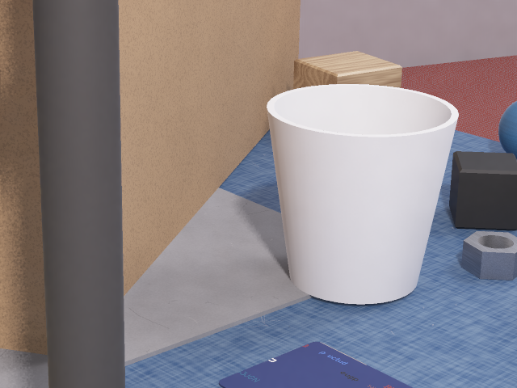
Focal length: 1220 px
z offset the block at <484, 191> from the surface at <101, 69>: 30 centimetres
the cup at <359, 186> depth value: 50 centimetres
the surface at <282, 1> camera distance: 76 centimetres
Euclidean the surface at <282, 1>–the nut at <490, 255>: 27 centimetres
depth reading for the nut at <490, 255>: 55 centimetres
estimated depth of the surface at <166, 287>: 54 centimetres
greater camera distance (the surface at <356, 171>, the surface at <85, 348>): The surface at <356, 171>
the surface at <189, 227> z distance from camera: 60 centimetres
